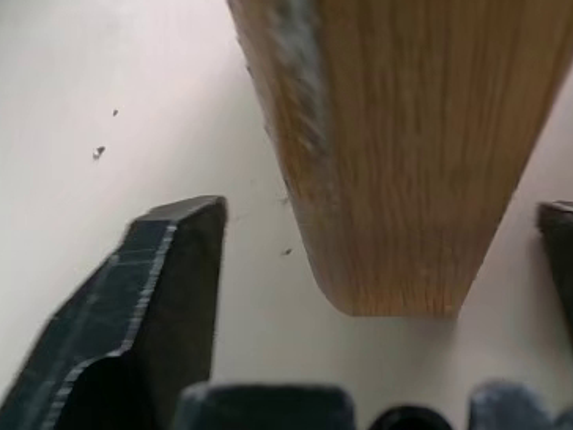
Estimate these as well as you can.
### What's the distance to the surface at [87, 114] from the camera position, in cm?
approx. 19.8 cm

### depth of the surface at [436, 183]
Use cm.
approx. 6.7 cm

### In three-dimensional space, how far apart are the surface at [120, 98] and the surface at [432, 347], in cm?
approx. 12.8 cm

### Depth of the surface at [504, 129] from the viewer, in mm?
approx. 59 mm

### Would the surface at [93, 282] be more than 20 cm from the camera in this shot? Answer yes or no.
no

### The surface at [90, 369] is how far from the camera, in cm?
approx. 6.2 cm

